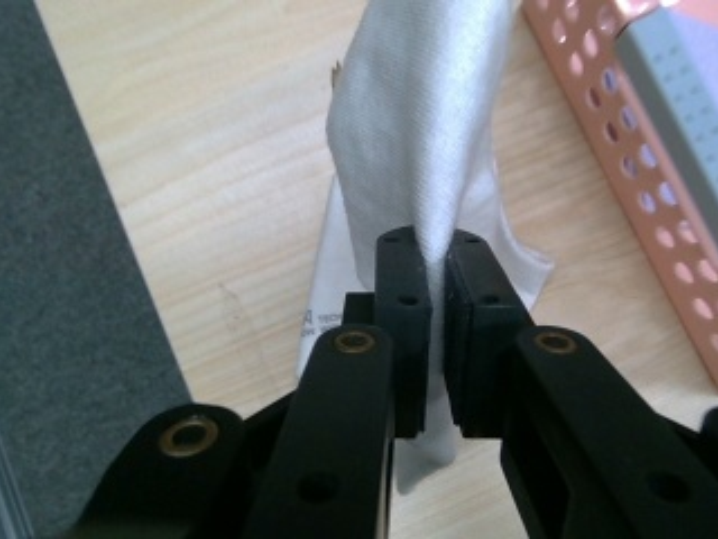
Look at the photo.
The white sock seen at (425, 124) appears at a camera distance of 9.7 cm.
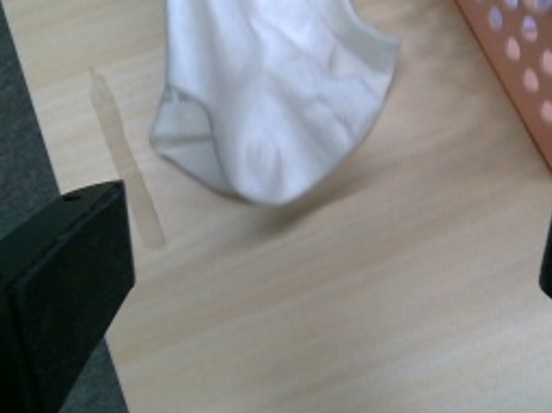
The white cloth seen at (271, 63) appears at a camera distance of 20.1 cm.
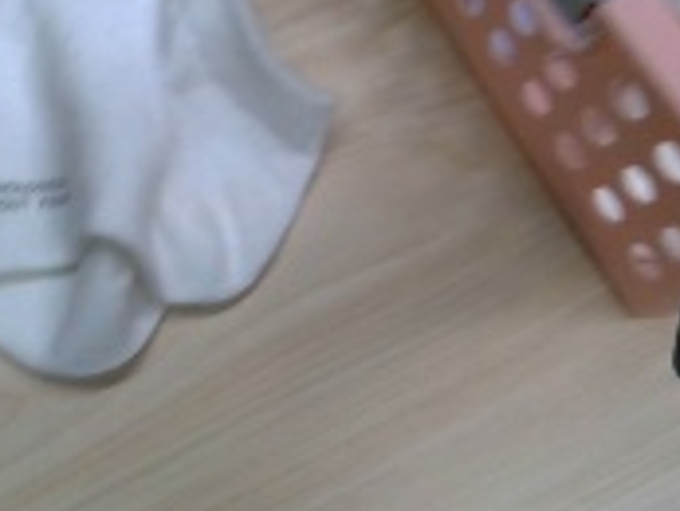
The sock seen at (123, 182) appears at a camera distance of 21.3 cm.
